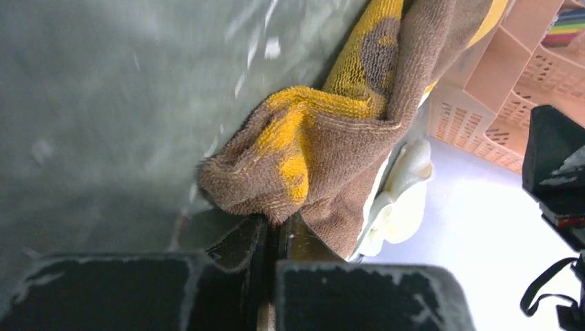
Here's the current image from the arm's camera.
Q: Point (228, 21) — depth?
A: 84 millimeters.
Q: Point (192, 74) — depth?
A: 82 millimeters.
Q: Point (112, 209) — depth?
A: 81 millimeters.
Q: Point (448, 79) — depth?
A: 347 millimeters.
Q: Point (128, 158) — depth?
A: 78 millimeters.
